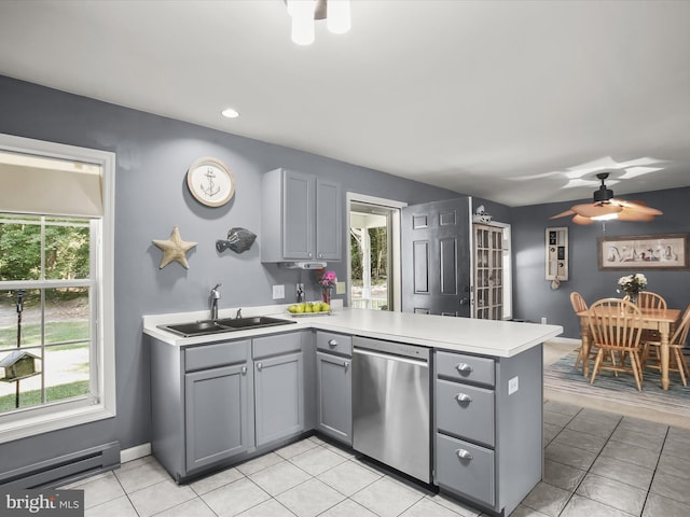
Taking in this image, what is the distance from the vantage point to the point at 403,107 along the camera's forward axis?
279 centimetres

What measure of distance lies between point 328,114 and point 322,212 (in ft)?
2.92

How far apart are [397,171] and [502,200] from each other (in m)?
3.05

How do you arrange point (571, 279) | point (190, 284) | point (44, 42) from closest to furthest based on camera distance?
point (44, 42)
point (190, 284)
point (571, 279)

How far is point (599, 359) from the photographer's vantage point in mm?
4266

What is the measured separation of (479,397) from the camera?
200 cm

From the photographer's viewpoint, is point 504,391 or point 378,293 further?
point 378,293

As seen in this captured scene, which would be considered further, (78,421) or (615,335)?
(615,335)

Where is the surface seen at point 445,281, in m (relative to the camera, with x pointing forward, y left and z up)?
(4.34, -1.10, -0.25)

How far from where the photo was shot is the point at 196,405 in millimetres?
2391

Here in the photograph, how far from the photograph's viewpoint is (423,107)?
9.15 ft

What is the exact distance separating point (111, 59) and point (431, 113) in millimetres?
2038

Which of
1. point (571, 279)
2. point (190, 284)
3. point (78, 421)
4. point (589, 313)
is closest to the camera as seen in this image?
point (78, 421)

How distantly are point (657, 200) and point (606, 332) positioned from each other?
2978mm

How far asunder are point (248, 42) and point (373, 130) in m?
1.47

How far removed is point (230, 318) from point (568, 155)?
11.8 feet

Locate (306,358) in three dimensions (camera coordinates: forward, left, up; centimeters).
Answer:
(292, 28, -73)

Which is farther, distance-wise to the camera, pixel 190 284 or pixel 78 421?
pixel 190 284

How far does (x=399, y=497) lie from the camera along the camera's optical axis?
221 centimetres

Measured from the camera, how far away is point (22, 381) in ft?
7.93

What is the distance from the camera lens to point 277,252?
3.25 metres

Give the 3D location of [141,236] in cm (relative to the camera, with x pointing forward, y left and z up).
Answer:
(275, 141, 15)

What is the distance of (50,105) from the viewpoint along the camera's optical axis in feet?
7.88
